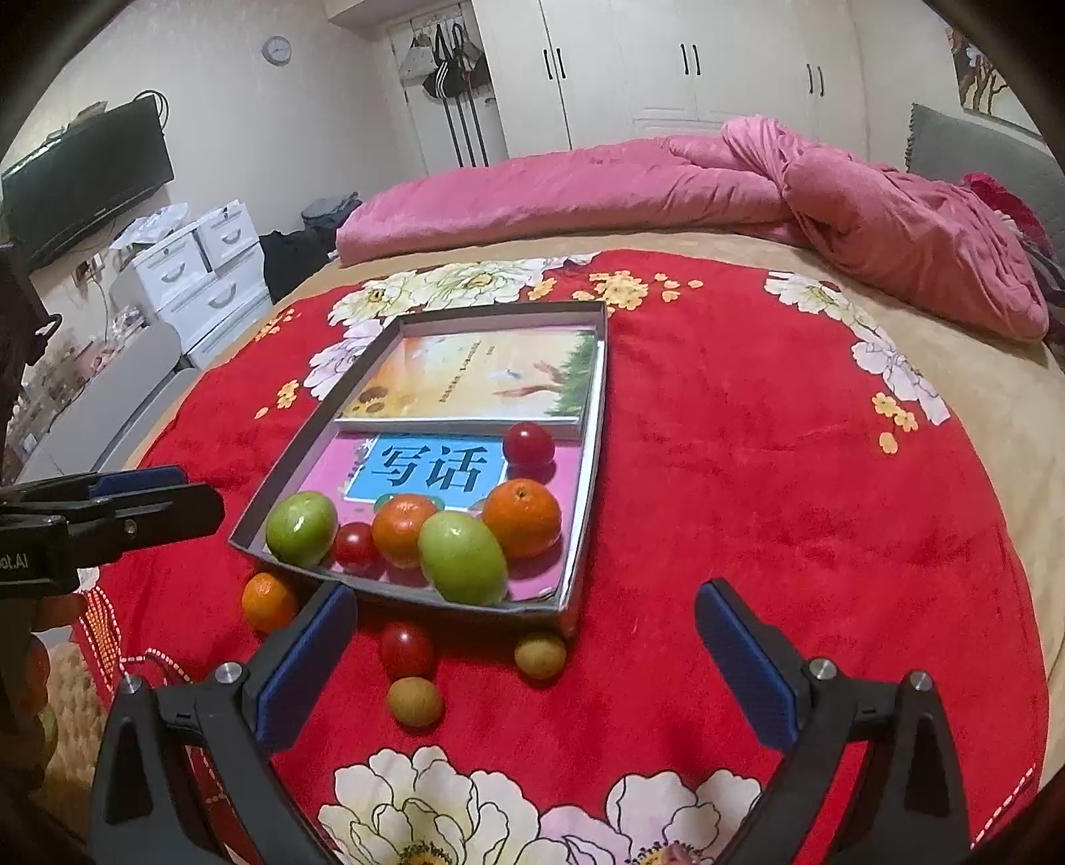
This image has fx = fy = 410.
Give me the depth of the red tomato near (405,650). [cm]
17.6 centimetres
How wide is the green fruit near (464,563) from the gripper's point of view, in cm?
3.9 centimetres
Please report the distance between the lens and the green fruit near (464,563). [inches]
7.0 inches
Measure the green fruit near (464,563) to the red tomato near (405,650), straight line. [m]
0.054 metres
